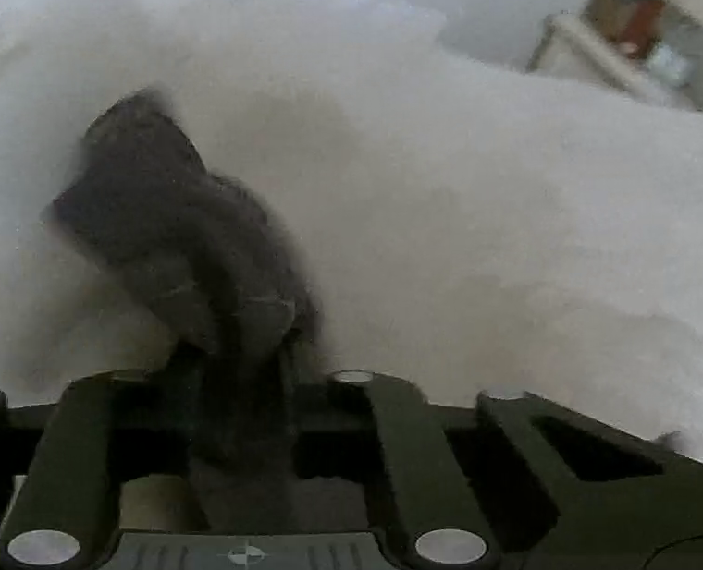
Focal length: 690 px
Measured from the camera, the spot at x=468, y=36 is 1477 millimeters away.
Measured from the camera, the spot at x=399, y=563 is 66 millimeters away.
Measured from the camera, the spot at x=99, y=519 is 67 millimeters away.
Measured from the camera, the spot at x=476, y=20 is 1460 millimeters away.
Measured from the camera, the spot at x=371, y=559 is 66 millimeters away.
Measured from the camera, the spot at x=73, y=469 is 75 millimeters away.
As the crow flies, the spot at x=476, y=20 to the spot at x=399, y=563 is 1548 millimeters.
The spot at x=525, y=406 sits 96 millimeters from the camera.
